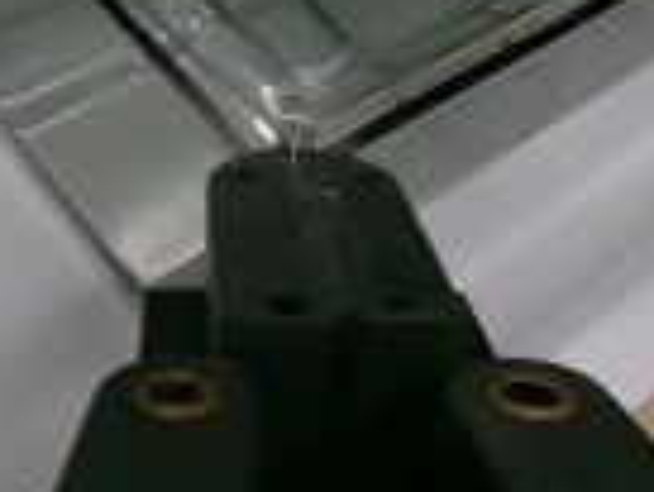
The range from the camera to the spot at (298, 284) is 0.081 m.
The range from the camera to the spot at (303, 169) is 0.096 m.
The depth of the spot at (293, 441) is 0.079 m.
